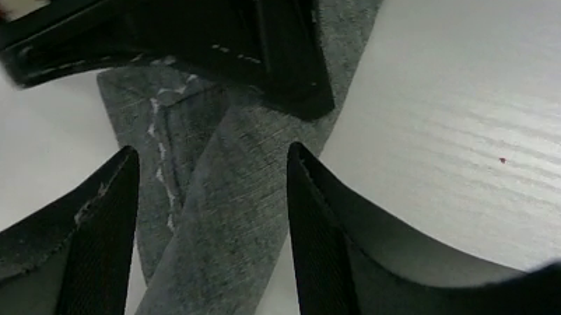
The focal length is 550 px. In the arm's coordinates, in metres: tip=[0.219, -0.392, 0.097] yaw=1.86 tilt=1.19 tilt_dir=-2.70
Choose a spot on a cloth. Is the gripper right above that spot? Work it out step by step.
Cloth: pixel (211, 233)
Going straight down, the gripper lands at: (264, 179)
Gap right in the picture ≈ -0.020 m
Gap up in the picture ≈ -0.019 m
Picture right, in the arm's axes = (cos(yaw), sin(yaw)) = (cos(1.86), sin(1.86)) = (-0.285, 0.958)
Picture up, in the arm's axes = (-sin(yaw), cos(yaw)) = (-0.958, -0.285)
Move = gap right × picture right + gap up × picture up = -0.020 × (-0.285, 0.958) + (-0.019) × (-0.958, -0.285) = (0.024, -0.014) m
New position = tip + move = (0.219, -0.392) + (0.024, -0.014) = (0.243, -0.406) m
Distance to move = √(0.024² + (-0.014)²) = 0.028 m
Lined up (within 0.02 m)? 0.028 ≥ 0.02, so no
